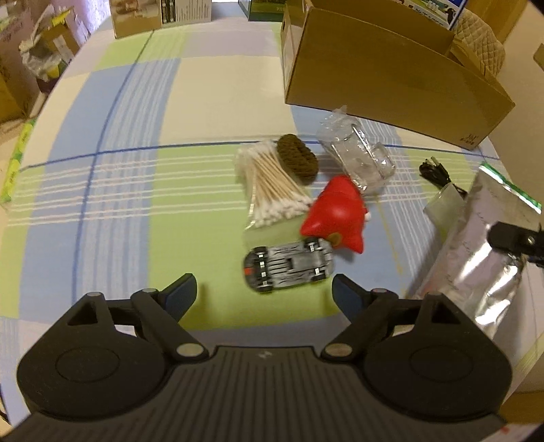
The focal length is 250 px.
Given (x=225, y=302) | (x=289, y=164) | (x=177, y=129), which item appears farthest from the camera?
(x=177, y=129)

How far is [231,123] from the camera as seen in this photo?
0.835 feet

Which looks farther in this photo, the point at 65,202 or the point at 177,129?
the point at 177,129

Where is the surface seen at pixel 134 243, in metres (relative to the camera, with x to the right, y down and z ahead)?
(-0.107, 0.022, 0.188)

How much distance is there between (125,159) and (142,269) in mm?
113

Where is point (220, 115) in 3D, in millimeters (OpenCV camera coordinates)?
(-49, -110, 258)

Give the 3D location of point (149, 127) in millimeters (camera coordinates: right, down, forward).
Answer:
(-123, -94, 239)

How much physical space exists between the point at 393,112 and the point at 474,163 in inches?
7.54

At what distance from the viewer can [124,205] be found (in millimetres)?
200

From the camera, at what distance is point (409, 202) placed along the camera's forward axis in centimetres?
24.6

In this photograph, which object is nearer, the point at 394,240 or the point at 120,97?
the point at 394,240

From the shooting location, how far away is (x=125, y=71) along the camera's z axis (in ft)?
0.902

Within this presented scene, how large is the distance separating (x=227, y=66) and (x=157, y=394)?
0.353m

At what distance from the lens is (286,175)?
216mm

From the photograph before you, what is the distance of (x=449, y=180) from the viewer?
0.811 ft

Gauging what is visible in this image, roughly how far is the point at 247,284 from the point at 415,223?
185 mm

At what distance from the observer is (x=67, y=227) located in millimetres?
181

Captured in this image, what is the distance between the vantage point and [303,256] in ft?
0.583

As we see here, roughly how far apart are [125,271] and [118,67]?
30.0 centimetres

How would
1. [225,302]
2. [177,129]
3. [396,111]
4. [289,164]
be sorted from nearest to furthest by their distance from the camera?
[225,302], [289,164], [177,129], [396,111]

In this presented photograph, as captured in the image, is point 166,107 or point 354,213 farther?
point 166,107

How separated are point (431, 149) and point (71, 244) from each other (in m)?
0.440

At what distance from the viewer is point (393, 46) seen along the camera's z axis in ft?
0.608
